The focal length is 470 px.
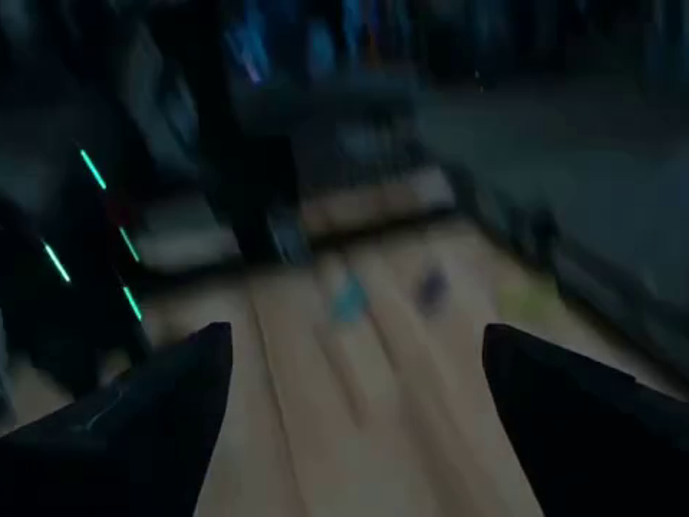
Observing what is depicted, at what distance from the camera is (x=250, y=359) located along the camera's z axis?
571mm

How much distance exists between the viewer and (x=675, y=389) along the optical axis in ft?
1.591

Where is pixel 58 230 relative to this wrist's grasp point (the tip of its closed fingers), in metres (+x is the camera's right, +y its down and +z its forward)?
(-0.253, -0.043, 0.280)

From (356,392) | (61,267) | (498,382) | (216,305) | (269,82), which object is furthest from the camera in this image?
(269,82)

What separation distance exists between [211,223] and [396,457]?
58.5 centimetres

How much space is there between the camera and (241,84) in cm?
107.4

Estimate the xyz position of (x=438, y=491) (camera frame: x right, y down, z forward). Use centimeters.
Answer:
(8.2, 20.6, 41.4)

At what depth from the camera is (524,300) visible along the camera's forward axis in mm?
618

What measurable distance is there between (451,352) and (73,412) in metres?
0.525

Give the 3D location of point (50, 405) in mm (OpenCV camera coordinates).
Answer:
(-352, 177, 534)

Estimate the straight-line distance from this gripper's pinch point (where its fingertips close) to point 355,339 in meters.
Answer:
0.482

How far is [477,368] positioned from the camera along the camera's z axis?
1.739 feet

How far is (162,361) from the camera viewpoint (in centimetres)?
8.1

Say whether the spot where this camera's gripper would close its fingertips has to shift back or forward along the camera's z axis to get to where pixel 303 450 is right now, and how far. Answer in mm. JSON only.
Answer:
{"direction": "forward", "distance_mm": 349}

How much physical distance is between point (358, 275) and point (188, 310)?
253 millimetres

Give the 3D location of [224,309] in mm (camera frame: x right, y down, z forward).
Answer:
(-172, 73, 659)

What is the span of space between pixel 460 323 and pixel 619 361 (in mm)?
173

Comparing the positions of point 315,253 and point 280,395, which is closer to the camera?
point 280,395

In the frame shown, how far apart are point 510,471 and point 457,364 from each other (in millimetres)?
134

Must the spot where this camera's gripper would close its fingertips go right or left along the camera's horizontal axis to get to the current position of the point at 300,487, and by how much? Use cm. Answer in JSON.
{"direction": "left", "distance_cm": 4.5}

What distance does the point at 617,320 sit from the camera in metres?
0.553

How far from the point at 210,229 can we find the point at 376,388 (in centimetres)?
48.9

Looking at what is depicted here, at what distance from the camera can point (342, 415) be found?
0.489 m

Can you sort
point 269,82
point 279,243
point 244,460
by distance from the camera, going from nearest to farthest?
point 244,460
point 279,243
point 269,82

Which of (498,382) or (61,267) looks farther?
(61,267)

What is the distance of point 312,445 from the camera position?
1.517ft
